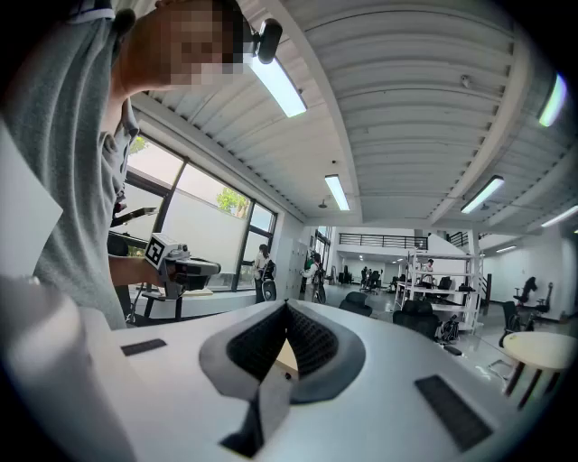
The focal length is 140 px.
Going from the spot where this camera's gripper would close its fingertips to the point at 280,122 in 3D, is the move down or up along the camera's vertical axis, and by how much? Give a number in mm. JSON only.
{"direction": "up", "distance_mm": 1400}

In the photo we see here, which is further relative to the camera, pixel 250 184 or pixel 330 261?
pixel 330 261

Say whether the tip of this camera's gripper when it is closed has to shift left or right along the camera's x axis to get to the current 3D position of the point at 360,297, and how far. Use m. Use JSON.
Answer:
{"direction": "right", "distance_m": 0.878}

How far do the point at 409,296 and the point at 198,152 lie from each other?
217.97 inches

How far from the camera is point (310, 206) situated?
366.9 centimetres

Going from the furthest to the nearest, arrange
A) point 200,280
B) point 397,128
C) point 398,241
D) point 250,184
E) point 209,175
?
point 398,241
point 250,184
point 209,175
point 397,128
point 200,280

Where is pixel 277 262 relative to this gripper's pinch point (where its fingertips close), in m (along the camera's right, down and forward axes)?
(-0.257, 0.669, 3.292)

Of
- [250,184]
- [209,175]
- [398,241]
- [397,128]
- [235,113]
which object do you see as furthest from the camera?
[398,241]

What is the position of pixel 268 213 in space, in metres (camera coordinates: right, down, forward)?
(-0.530, -0.551, 3.664)

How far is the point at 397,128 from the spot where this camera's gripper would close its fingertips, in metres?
1.985

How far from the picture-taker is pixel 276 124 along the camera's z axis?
1411 millimetres

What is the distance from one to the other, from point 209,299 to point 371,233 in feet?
18.036

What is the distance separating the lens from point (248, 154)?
204.2cm

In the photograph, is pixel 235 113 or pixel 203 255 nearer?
pixel 235 113

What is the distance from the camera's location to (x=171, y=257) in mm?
257

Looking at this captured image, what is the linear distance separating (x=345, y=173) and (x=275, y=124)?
1350 millimetres

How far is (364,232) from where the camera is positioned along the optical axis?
4.976 m

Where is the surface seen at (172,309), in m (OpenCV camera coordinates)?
(-1.764, 1.162, 1.537)

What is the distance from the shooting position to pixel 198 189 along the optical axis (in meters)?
2.060

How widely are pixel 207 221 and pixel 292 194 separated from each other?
195.7cm

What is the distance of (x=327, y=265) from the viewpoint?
4.694 metres

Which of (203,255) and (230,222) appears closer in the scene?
(203,255)

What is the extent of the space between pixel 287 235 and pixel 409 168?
3145mm

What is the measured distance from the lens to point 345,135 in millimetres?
1233

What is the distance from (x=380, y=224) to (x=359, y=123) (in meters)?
3.004

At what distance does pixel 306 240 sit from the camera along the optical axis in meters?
4.675

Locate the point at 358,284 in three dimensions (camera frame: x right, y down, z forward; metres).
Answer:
(2.808, 2.028, 4.881)
